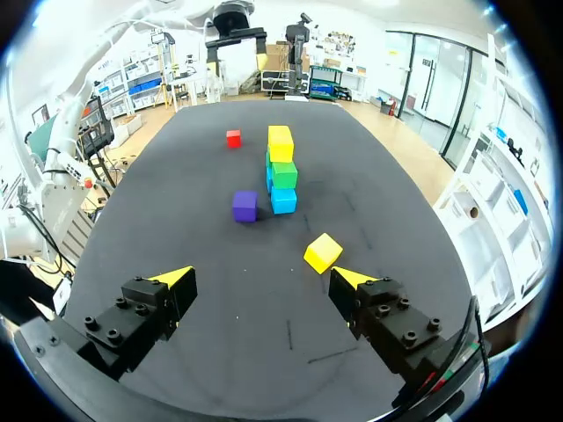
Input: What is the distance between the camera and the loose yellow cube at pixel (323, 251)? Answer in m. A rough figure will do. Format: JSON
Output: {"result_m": 0.19}
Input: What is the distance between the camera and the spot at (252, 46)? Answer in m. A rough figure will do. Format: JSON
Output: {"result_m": 2.76}
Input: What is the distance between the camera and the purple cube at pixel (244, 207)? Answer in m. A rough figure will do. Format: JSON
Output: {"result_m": 0.24}
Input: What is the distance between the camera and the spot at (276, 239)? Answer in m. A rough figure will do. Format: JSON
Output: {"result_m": 0.24}
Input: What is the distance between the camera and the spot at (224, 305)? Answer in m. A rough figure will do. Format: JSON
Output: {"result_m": 0.18}
